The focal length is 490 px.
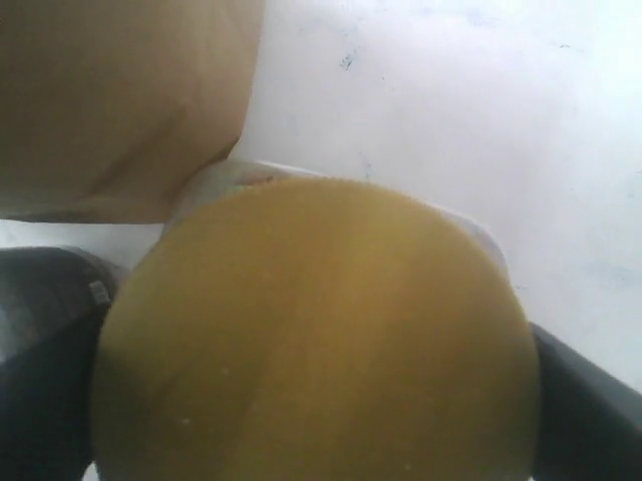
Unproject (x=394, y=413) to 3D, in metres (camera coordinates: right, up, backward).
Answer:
(0.010, -0.027, -0.069)

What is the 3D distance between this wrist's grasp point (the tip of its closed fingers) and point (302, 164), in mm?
166

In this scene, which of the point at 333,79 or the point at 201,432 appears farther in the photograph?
the point at 333,79

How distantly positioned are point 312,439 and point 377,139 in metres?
0.23

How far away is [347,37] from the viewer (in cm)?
27.8

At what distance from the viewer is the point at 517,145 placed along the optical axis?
280 mm

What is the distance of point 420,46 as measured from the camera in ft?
0.92

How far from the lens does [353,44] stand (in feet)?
0.91

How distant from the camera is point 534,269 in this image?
0.28 metres

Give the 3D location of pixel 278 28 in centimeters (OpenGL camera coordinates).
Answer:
(-2.3, 10.6, -27.6)

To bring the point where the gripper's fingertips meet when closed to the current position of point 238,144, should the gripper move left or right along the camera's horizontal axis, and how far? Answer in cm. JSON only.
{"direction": "left", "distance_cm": 4.5}

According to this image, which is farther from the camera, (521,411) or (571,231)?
(571,231)

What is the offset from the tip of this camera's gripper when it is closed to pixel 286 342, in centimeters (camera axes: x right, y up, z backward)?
(-0.4, 1.4, 4.8)

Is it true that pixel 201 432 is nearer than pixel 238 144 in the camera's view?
Yes

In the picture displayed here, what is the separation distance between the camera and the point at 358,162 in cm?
27.6

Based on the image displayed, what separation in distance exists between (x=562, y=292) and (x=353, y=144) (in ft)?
0.47

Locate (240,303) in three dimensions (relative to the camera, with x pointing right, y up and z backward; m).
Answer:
(-0.012, -0.013, -0.074)

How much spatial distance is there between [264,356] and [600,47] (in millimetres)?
296

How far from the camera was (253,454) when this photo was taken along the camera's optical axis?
65mm

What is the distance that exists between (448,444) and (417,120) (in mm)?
229

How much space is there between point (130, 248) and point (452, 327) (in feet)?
0.75

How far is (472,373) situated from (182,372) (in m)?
0.04

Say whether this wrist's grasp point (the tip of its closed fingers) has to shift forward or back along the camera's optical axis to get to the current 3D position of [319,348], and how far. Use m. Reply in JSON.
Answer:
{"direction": "back", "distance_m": 0.049}

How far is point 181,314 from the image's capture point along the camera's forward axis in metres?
0.07

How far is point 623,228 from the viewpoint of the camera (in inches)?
11.09
